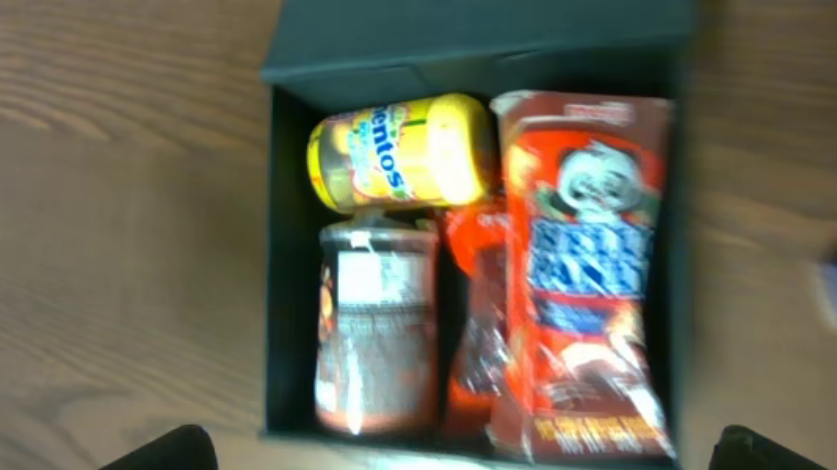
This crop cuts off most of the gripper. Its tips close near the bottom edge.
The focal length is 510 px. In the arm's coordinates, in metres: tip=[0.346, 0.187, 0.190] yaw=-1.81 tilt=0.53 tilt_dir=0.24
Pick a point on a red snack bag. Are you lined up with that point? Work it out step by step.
Red snack bag: at (579, 406)
Where the gripper would land: (535, 379)
Error right in the image ≈ 0.018 m
Error up in the image ≈ -0.009 m
Image right, in the arm's axes = (cos(yaw), sin(yaw)) = (cos(-1.81), sin(-1.81)) = (-0.237, -0.972)
Image up, in the arm's axes = (-sin(yaw), cos(yaw)) = (0.972, -0.237)
Move = error right × image right + error up × image up = 0.018 × (-0.237, -0.972) + (-0.009) × (0.972, -0.237) = (-0.013, -0.015) m
Target = tip + move = (0.346, 0.187) + (-0.013, -0.015) = (0.333, 0.172) m
Distance to move = √((-0.013)² + (-0.015)²) = 0.01985 m
Lined up (within 0.02 m)? 0.01985 < 0.02, so yes
